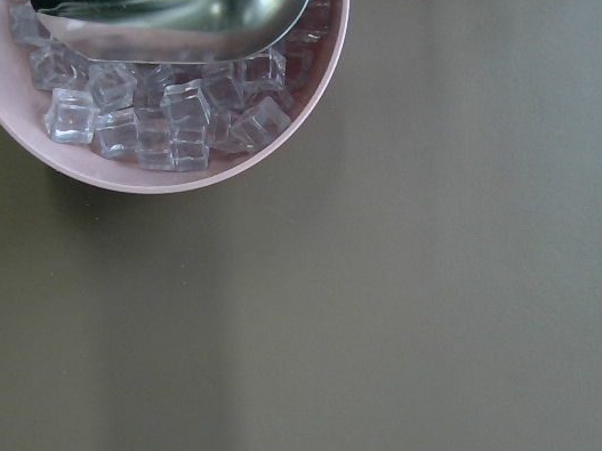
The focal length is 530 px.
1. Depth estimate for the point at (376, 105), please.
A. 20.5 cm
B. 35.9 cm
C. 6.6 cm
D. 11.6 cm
B
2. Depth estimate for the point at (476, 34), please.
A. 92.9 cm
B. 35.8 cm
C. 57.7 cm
B
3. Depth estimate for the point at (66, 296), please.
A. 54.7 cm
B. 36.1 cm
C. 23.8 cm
B
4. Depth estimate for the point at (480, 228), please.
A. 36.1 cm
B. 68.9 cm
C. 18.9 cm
A
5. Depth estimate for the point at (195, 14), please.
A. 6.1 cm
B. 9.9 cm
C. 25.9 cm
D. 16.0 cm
C
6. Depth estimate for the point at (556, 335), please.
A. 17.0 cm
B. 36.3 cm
B
